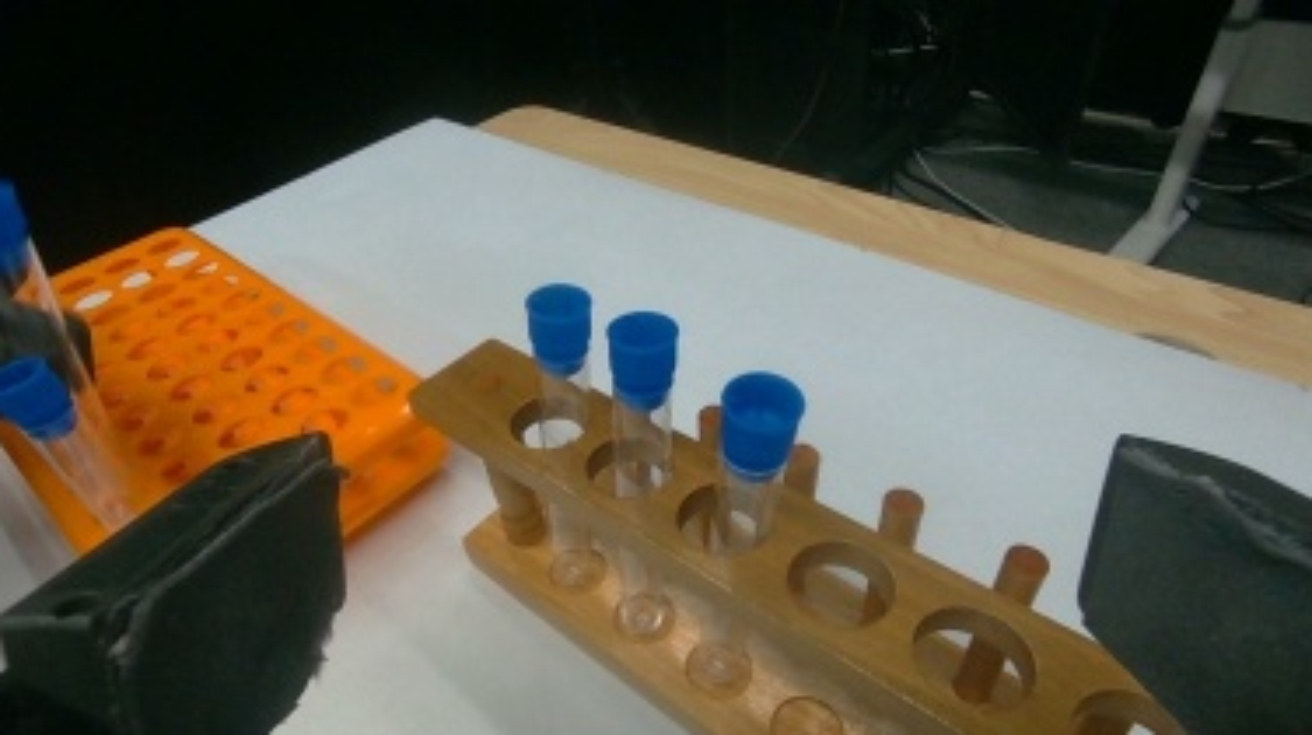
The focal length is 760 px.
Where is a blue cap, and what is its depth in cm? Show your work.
Location: (642, 330)
Opposite edges: (642, 313), (642, 407)
Size in pixels = 407 - 313 = 94 px
True size: about 2.2 cm
Distance = focal length * true size / size in pixels = 760 * 2.2 / 94 = 17.8 cm
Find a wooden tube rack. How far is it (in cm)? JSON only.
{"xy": [883, 638], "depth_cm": 15.4}
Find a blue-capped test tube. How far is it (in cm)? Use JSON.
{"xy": [760, 397], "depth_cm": 15.5}
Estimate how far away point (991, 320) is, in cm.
36.5
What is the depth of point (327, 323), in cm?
32.9
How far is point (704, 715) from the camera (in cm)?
21.9
